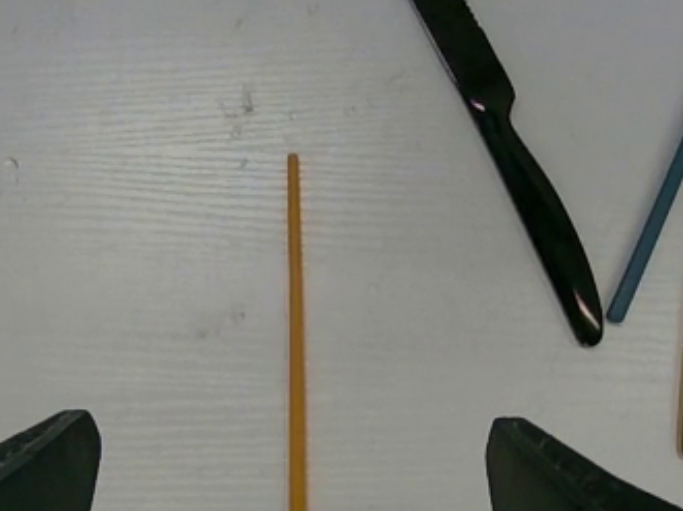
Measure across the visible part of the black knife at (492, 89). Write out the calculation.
True size: about 1.9 cm
Edges: (464, 103), (509, 81)
Size in the image = sqrt((509 - 464)^2 + (103 - 81)^2) = 50 px
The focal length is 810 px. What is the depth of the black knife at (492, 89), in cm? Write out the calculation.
Distance = focal length * true size / size in the image = 810 * 1.9 / 50 = 30.8 cm
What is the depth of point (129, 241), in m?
0.320
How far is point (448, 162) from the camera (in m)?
0.319
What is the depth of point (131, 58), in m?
0.321
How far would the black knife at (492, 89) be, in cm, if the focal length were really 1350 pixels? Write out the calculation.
Distance = focal length * true size / size in the image = 1350 * 1.9 / 50 = 51.3 cm
